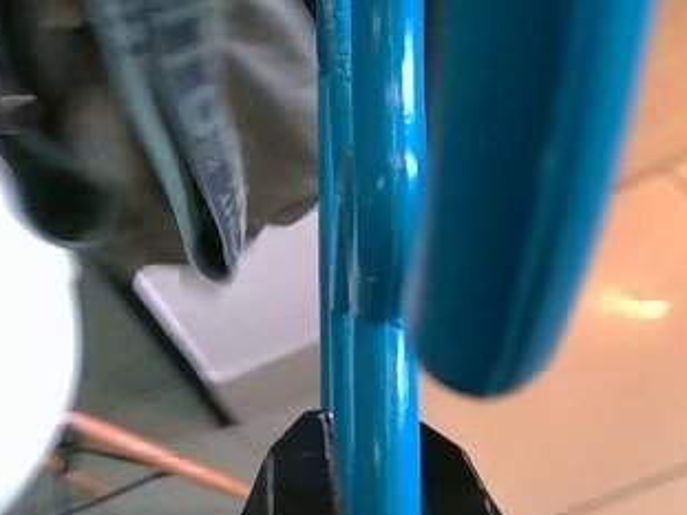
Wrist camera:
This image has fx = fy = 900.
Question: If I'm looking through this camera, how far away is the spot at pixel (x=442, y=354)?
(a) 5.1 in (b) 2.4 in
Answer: (b) 2.4 in

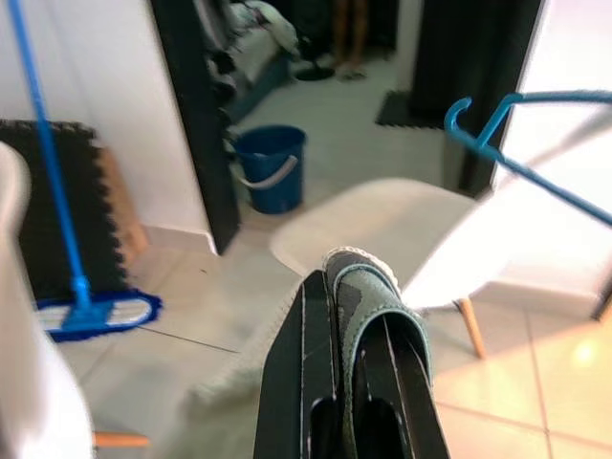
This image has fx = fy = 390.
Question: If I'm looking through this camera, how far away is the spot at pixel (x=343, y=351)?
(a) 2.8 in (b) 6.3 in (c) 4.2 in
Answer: (a) 2.8 in

